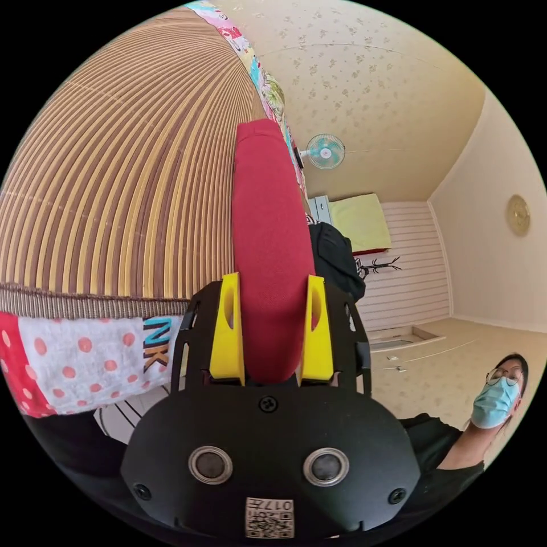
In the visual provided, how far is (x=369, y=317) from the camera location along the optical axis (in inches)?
109.55

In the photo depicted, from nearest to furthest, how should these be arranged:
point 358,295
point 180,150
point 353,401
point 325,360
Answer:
point 353,401 → point 325,360 → point 180,150 → point 358,295

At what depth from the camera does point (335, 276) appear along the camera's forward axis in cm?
52.2

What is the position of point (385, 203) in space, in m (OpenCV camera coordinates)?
(2.325, -1.604, 2.715)

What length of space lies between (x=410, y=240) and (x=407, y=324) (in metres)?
1.67

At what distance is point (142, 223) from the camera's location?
0.09m

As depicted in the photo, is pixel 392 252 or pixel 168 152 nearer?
pixel 168 152

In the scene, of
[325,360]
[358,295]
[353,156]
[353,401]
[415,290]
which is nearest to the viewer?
[353,401]

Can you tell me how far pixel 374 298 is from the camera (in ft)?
9.01

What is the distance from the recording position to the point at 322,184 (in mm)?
2324

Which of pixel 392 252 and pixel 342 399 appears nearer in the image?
pixel 342 399

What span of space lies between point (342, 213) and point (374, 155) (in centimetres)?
117.3

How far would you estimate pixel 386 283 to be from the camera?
265.0cm

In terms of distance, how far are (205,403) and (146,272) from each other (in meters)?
0.10

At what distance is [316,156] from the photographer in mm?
1455

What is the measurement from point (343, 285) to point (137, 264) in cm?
55.3

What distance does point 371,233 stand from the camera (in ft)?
8.04

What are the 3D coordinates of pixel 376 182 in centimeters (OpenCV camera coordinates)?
(176.1, -169.5, 218.5)

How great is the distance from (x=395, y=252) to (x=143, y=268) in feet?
11.57

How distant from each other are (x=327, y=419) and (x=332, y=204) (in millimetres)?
3168

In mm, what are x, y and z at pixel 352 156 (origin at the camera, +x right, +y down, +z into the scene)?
(1071, -1720, 1703)

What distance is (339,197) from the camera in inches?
104.98
